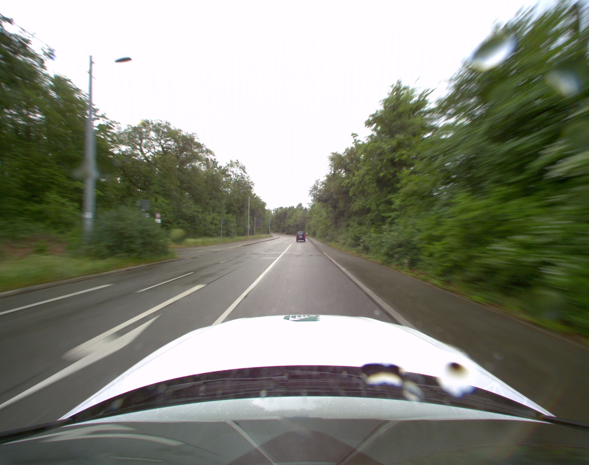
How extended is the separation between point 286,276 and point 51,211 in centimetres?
1783

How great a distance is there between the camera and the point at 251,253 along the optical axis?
18.0 m

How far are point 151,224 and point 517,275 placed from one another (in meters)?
13.4

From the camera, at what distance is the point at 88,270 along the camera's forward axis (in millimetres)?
8003

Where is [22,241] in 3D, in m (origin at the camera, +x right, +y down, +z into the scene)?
(-15.32, 0.56, 12.23)

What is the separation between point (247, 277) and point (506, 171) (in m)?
7.99

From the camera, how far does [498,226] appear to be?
183 inches

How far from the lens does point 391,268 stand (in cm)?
897

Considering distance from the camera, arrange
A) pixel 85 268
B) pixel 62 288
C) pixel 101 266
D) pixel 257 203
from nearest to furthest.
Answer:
pixel 62 288, pixel 85 268, pixel 101 266, pixel 257 203

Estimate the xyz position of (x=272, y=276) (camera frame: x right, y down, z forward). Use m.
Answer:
(-0.98, 1.65, 8.12)

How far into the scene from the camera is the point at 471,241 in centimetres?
521

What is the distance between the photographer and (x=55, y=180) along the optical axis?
17.2 m

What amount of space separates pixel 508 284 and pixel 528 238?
1.81 metres

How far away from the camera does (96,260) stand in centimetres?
916

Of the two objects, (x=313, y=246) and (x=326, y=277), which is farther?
(x=313, y=246)

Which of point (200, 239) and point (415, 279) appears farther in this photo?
point (200, 239)

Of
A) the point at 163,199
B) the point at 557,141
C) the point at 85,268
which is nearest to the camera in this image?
the point at 557,141

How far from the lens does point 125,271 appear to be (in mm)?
9234

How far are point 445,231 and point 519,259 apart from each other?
6.31 ft

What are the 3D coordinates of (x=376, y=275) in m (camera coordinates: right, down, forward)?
(2.65, 1.48, 7.46)

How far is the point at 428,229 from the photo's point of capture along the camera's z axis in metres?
6.87

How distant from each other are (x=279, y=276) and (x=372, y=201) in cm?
904

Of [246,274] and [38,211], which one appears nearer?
[246,274]
